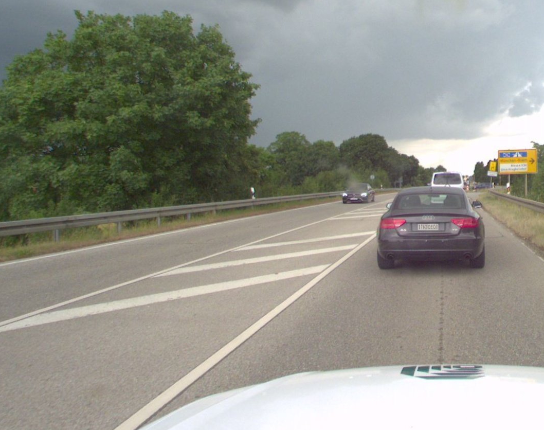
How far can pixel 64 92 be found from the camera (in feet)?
76.4

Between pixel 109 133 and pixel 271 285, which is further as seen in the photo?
pixel 109 133

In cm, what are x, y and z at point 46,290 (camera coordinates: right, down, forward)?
(-299, 103, 868)

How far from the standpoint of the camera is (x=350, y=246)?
11638mm

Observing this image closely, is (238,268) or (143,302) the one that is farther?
(238,268)

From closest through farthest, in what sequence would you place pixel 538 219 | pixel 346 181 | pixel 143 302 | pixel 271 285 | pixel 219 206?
pixel 143 302
pixel 271 285
pixel 538 219
pixel 219 206
pixel 346 181

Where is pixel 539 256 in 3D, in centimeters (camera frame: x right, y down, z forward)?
(493, 84, 844)

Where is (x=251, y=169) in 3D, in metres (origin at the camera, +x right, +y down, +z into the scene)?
(-0.98, -2.87, 33.79)

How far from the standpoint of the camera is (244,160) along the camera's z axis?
34.2 m

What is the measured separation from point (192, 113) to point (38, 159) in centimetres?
602

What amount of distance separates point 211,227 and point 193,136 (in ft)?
20.9

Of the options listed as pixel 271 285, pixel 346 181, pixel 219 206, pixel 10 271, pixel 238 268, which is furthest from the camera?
pixel 346 181

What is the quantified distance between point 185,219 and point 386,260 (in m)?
13.2

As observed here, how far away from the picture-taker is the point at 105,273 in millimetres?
9854

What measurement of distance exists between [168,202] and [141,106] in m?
3.93

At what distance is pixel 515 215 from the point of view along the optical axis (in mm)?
15402

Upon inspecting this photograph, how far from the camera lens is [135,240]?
15.5 m

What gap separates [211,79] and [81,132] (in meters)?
5.22

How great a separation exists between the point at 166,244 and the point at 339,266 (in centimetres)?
638

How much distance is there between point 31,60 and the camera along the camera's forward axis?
2541 centimetres

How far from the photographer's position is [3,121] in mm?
23887

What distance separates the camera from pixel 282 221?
2029cm

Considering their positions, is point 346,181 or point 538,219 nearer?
point 538,219
